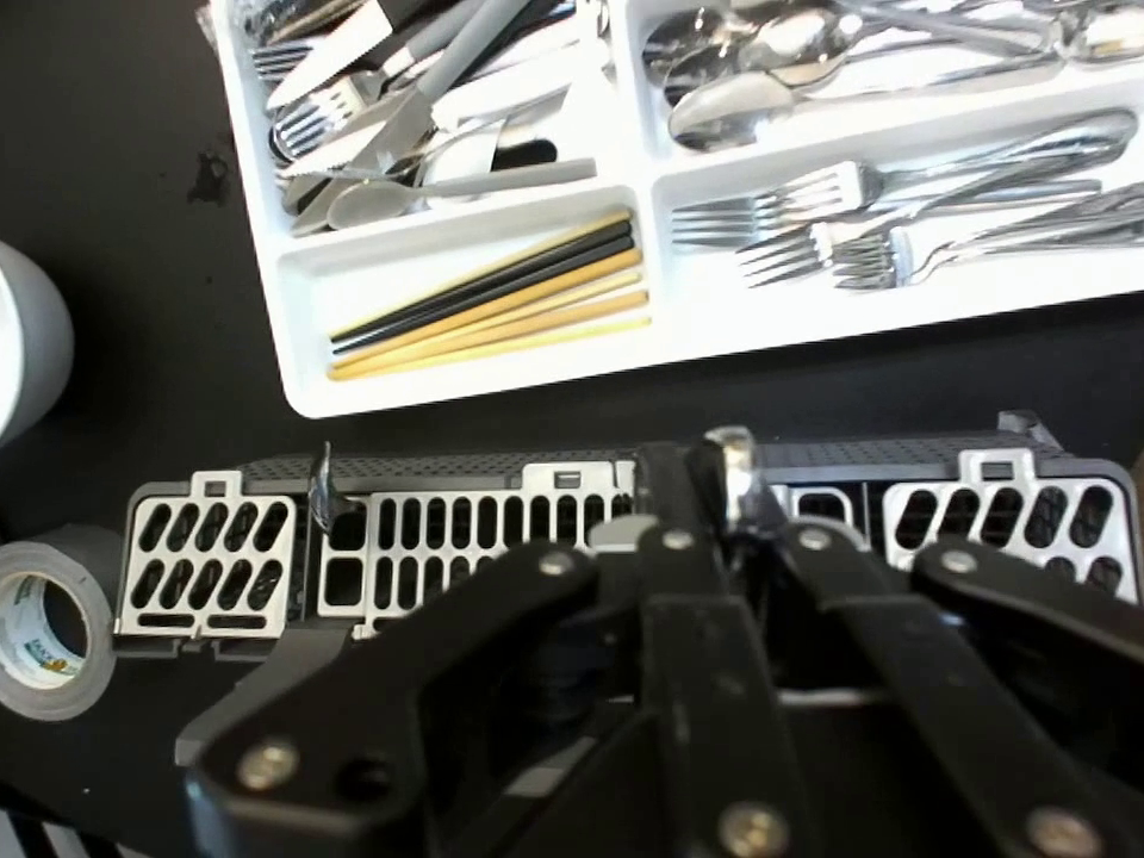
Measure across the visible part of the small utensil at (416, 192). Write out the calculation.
Real size ≈ 14.5 cm
Endpoints: (328, 211), (580, 158)
Size in pixels = sqrt((580 - 328)^2 + (211 - 158)^2) = 258 px
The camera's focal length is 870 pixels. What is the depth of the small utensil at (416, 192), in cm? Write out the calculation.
Depth = focal length * real size / size in pixels = 870 * 14.5 / 258 = 48.9 cm
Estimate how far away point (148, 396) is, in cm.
58.2
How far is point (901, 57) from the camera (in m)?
0.451
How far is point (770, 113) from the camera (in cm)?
45.7
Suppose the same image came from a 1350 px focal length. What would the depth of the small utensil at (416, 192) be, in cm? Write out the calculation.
Depth = focal length * real size / size in pixels = 1350 * 14.5 / 258 = 75.9 cm
